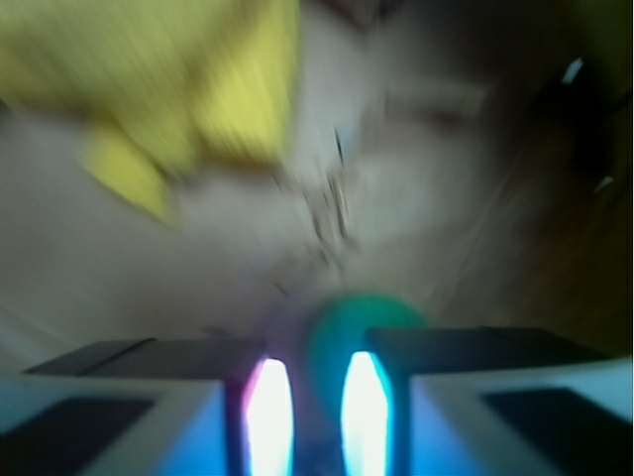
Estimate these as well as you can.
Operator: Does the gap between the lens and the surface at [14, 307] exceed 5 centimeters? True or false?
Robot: True
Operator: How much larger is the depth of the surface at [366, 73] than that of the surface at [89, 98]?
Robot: 3.5 centimeters
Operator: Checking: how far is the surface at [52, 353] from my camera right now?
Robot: 10.5 centimeters
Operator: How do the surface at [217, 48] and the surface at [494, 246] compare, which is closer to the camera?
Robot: The surface at [217, 48]
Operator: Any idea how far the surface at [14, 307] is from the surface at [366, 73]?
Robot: 14.2 centimeters
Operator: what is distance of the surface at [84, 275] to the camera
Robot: 10.4 centimeters
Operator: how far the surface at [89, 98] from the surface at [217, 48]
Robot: 3.3 centimeters
